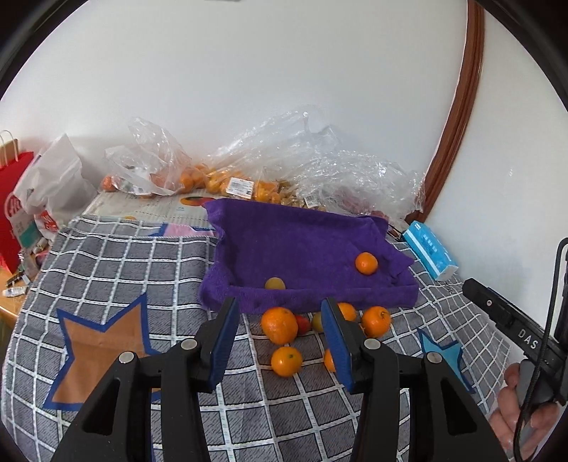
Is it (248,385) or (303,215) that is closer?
(248,385)

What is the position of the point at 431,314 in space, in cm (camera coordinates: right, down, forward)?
(26.9, 12.0, 30.8)

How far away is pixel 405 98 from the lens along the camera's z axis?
449 millimetres

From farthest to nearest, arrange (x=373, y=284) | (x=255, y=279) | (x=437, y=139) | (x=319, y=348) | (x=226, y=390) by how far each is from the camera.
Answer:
1. (x=437, y=139)
2. (x=373, y=284)
3. (x=255, y=279)
4. (x=319, y=348)
5. (x=226, y=390)

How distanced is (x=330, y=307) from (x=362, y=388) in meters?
0.047

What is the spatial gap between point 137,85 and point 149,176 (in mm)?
280

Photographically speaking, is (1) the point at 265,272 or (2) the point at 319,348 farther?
(1) the point at 265,272

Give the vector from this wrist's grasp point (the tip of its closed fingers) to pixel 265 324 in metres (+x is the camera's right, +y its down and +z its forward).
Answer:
(-0.015, 0.045, 0.085)

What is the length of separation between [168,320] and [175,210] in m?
0.224

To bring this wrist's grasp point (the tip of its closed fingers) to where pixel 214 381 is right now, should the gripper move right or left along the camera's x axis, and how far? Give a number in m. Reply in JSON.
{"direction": "left", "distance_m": 0.023}

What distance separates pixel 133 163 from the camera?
0.264 metres

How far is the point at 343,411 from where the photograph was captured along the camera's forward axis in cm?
16.7

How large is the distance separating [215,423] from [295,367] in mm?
92

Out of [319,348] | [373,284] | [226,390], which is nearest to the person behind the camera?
[226,390]

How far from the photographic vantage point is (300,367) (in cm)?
18.9

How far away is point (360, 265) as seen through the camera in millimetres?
353

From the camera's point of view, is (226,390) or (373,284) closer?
(226,390)

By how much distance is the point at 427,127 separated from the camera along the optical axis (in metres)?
0.515

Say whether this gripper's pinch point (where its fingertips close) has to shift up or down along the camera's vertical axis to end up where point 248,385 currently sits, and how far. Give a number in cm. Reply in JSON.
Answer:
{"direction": "down", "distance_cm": 9.6}

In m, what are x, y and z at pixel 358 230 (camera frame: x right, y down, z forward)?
(0.171, -0.035, 0.455)

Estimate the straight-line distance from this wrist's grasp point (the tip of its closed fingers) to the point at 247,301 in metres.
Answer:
0.109

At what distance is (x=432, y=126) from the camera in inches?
20.18

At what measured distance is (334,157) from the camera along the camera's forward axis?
436 mm

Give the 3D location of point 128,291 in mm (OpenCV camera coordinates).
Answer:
(-182, 54, 213)

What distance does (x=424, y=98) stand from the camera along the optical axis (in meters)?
0.449

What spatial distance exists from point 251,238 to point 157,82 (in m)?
0.427

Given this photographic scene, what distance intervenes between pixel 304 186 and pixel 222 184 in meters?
0.176
